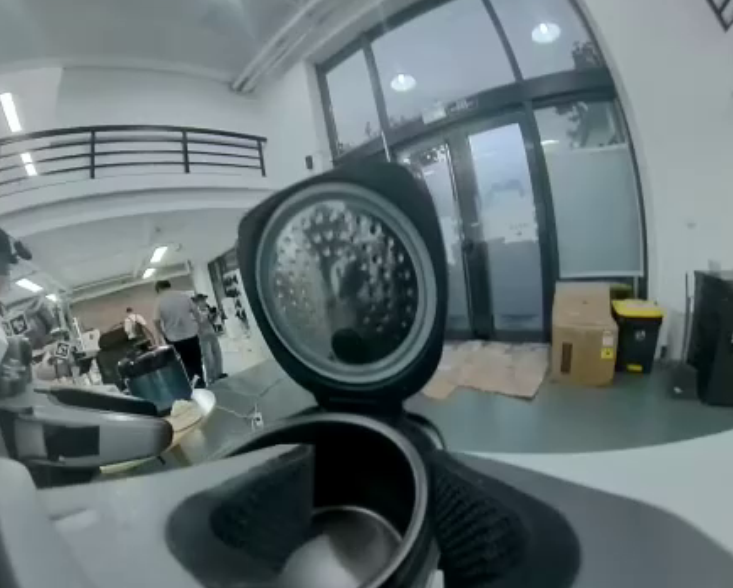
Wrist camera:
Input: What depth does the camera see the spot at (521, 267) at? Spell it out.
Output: eight feet
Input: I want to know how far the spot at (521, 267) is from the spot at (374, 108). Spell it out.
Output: nine feet
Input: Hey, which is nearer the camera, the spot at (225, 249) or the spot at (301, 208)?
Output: the spot at (301, 208)
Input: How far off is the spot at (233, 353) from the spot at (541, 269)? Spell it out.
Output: nineteen feet
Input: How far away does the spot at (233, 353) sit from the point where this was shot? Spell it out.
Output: seventeen feet
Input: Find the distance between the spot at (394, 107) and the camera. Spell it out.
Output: nine feet
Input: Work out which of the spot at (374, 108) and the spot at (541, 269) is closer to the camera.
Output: the spot at (541, 269)
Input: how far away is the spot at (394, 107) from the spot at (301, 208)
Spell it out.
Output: eleven feet
